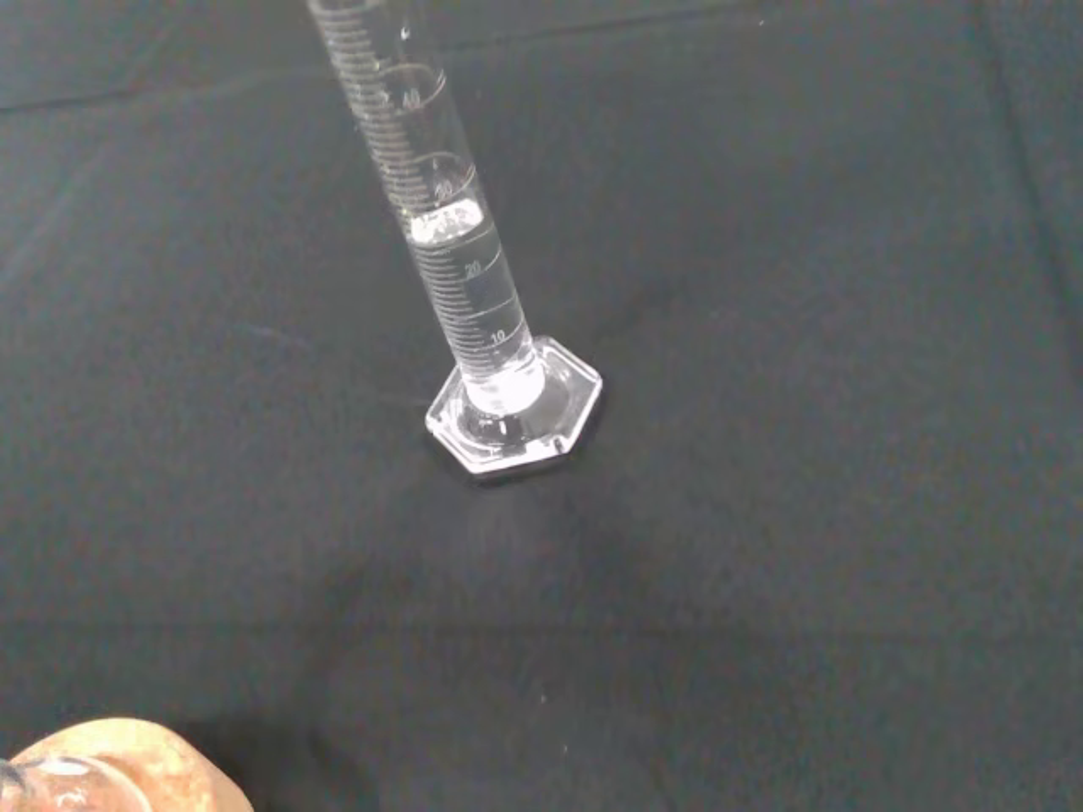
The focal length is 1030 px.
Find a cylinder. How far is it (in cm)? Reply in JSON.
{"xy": [384, 58], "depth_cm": 25.4}
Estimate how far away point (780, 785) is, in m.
0.254
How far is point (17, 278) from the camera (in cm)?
49.1
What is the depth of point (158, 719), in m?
0.307
